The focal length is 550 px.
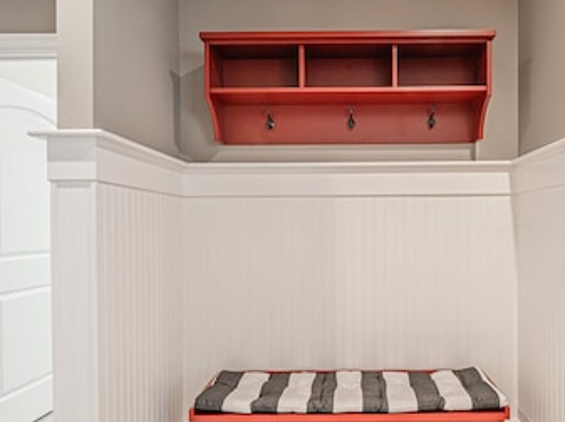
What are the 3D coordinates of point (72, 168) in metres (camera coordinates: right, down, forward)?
(-0.63, -0.13, 1.80)

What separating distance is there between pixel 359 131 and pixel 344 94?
229 millimetres

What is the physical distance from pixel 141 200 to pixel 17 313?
5.28 feet

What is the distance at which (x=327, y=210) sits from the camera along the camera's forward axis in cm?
258

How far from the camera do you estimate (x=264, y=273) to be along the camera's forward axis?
2.60m

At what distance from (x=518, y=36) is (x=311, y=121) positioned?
1.05 meters

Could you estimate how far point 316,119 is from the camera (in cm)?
263

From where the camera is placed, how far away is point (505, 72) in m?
2.53

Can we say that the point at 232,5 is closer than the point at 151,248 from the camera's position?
No

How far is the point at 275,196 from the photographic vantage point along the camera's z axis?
260cm

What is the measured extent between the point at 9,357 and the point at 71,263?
5.70ft

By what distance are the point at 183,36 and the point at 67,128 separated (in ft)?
3.42

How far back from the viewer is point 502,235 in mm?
2476

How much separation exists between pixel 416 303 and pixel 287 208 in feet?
2.46

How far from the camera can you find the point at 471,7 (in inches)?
101

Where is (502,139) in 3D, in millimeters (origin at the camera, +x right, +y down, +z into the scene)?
(1034, -334, 2523)

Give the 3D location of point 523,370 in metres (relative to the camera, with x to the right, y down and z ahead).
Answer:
(1.09, 0.72, 2.35)

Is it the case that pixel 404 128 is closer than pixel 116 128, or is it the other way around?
pixel 116 128

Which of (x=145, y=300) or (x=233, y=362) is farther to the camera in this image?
(x=233, y=362)

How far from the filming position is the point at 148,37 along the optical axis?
91.8 inches

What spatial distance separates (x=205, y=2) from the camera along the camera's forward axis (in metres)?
2.71
